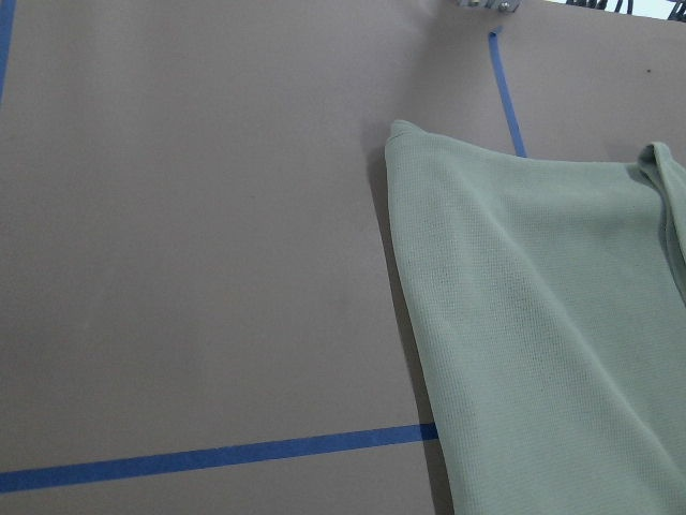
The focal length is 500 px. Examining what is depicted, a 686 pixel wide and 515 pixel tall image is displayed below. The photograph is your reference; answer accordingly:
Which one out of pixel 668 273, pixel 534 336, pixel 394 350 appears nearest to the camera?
pixel 394 350

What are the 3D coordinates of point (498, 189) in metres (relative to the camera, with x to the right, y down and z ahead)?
(0.127, -0.058, 0.407)

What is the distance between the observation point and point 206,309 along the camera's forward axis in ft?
1.024

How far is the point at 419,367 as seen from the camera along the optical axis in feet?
1.098

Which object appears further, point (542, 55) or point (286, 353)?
point (542, 55)

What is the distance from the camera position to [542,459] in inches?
12.83

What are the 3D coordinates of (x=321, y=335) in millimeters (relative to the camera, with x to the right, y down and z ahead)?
(-15, 49, 325)

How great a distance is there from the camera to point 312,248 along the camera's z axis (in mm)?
346

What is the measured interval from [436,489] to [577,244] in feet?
0.750

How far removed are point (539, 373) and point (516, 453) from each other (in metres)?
0.059

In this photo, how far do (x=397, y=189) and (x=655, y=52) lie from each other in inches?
14.75

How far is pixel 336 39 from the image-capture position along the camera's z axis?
0.424m

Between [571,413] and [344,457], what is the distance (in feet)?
0.537

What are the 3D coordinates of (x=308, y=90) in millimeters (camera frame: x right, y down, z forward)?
(-28, -135, 396)

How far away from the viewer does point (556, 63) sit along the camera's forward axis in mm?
484

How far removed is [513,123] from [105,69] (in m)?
0.332

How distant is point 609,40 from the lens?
1.700ft

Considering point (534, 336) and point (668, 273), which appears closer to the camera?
point (534, 336)

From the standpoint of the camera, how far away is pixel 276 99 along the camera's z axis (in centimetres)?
38.5

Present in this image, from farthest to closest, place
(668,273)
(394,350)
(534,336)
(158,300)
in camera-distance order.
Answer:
(668,273), (534,336), (394,350), (158,300)

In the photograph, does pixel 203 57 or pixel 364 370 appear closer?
pixel 364 370

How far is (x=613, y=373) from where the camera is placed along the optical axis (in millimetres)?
366

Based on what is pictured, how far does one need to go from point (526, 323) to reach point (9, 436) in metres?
0.329
